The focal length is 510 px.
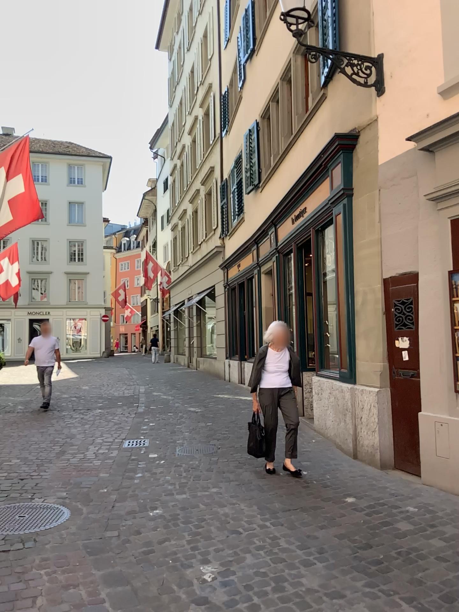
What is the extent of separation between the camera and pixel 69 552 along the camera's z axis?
3297 mm

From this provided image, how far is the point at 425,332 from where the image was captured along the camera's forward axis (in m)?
4.49

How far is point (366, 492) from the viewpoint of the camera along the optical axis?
427 cm

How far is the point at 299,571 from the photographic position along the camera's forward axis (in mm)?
2975

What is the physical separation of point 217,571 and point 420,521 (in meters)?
1.54

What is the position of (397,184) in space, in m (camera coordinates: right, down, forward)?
(1.58, -1.14, 4.82)

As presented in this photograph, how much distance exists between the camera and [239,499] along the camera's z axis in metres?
4.23

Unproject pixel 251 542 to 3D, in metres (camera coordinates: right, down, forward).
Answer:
(0.14, 1.59, 3.40)

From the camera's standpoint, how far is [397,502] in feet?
13.1

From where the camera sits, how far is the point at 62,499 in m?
4.30

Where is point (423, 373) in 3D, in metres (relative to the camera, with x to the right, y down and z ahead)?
(1.71, 0.61, 4.51)

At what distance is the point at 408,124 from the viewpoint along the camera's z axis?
4758 millimetres

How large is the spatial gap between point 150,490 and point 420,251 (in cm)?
323

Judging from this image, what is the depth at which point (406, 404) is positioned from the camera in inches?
186
